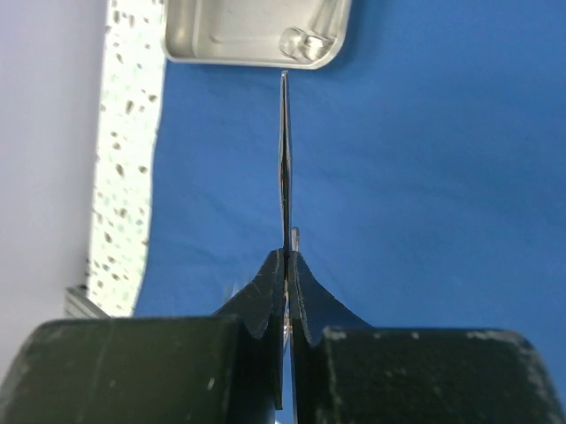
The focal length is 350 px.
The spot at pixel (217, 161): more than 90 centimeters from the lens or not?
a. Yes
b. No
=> b. No
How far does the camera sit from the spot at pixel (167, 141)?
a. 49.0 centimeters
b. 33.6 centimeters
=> a. 49.0 centimeters
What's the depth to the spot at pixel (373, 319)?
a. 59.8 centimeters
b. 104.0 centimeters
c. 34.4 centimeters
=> c. 34.4 centimeters
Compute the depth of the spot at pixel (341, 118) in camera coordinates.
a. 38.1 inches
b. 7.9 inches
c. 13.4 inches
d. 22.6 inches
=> c. 13.4 inches
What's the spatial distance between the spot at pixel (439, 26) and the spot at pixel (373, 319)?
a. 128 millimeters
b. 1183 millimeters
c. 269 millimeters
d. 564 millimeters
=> c. 269 millimeters
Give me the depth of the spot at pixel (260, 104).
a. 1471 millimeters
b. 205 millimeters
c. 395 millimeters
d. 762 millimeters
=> c. 395 millimeters
